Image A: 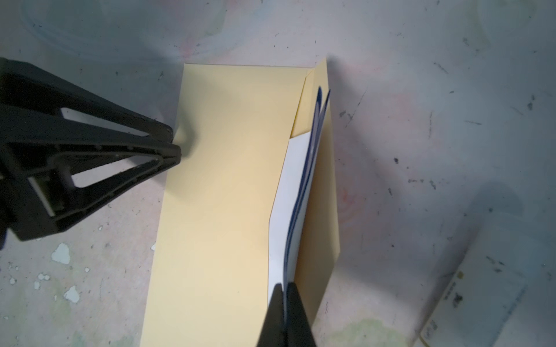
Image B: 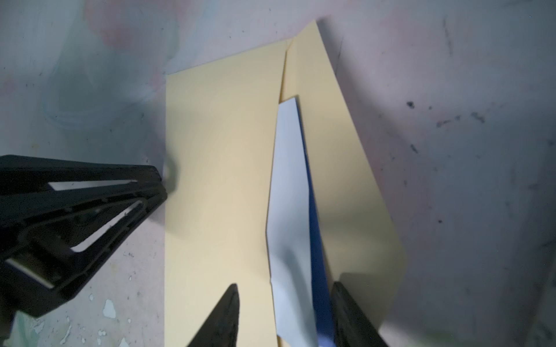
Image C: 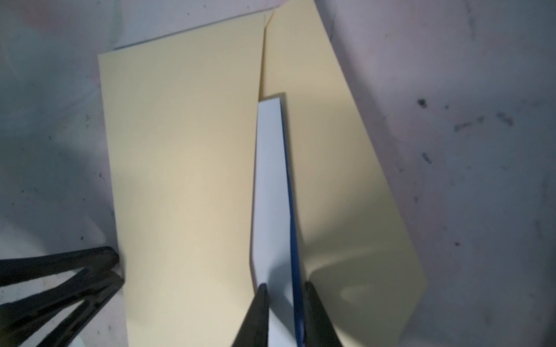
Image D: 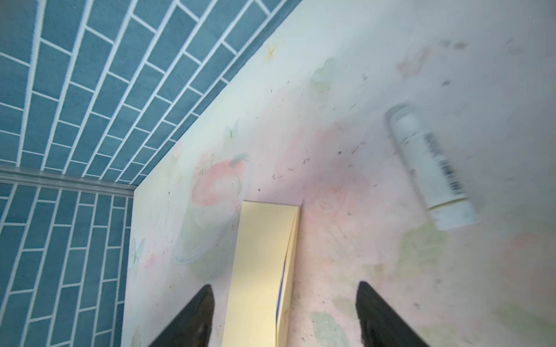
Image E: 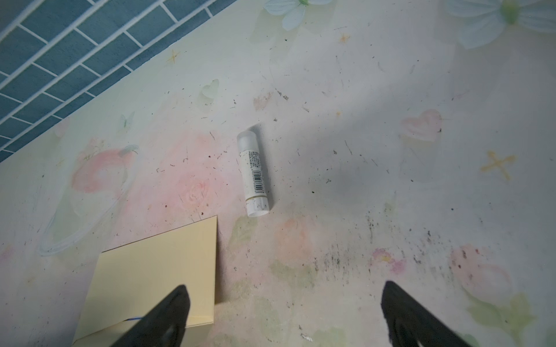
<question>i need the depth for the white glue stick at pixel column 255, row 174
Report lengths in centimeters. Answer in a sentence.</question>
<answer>In camera coordinates, the white glue stick at pixel column 255, row 174 has a depth of 22.5 cm.</answer>
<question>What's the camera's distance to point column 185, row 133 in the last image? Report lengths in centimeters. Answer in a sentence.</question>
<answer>Point column 185, row 133 in the last image lies at roughly 31.3 cm from the camera.</answer>
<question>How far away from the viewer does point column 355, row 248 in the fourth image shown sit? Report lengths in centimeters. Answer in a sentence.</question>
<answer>The camera sees point column 355, row 248 in the fourth image shown at a depth of 19.7 cm.</answer>
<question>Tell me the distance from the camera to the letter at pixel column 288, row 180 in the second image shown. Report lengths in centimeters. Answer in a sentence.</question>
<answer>The letter at pixel column 288, row 180 in the second image shown appears at a camera distance of 11.2 cm.</answer>
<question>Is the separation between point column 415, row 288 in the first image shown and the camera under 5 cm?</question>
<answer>nope</answer>
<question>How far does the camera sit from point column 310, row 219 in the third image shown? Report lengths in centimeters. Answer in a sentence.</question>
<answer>The image puts point column 310, row 219 in the third image shown at a depth of 9.2 cm.</answer>
